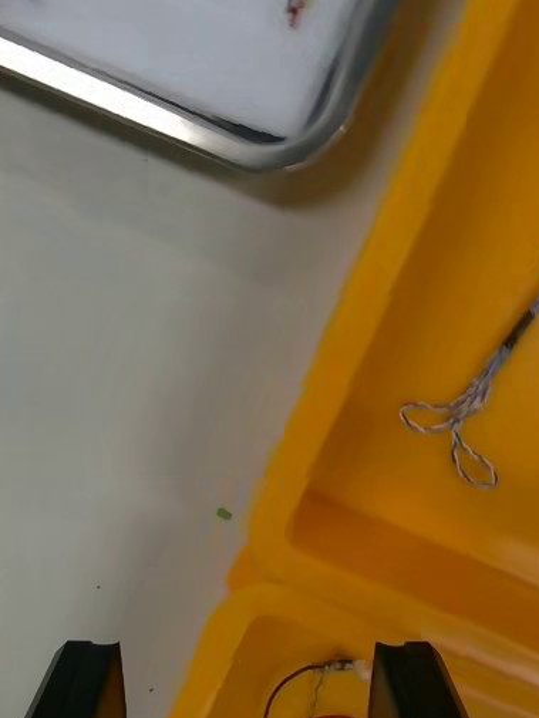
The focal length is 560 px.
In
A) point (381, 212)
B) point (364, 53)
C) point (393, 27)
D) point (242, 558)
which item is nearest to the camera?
point (381, 212)

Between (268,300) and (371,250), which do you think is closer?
(371,250)

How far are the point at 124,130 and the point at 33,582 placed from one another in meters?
0.240

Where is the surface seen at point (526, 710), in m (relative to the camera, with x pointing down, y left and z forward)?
(0.144, -0.106, 0.225)

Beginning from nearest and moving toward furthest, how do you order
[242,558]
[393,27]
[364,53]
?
[364,53] < [393,27] < [242,558]

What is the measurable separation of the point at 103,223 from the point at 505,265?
0.195 meters

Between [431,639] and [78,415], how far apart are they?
19.4cm

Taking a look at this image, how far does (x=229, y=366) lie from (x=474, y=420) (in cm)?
12.3

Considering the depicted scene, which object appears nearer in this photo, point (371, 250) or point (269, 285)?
point (371, 250)

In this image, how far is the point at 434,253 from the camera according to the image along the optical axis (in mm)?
270

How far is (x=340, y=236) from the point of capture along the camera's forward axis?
0.900ft

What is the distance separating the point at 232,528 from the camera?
293mm

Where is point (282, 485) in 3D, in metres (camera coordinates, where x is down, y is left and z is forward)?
(0.050, -0.005, 0.219)

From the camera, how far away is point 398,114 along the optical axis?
0.877ft

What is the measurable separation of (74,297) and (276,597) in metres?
0.173

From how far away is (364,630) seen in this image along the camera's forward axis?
22.5 cm

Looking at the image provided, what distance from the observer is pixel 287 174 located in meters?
0.272

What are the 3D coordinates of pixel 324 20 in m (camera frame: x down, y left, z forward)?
(-0.154, -0.025, 0.263)

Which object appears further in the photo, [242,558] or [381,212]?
[242,558]

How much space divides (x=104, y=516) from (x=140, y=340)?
94 mm

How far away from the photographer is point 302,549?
0.226 metres

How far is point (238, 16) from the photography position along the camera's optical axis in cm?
26.4

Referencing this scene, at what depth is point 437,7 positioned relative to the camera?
26.1 cm
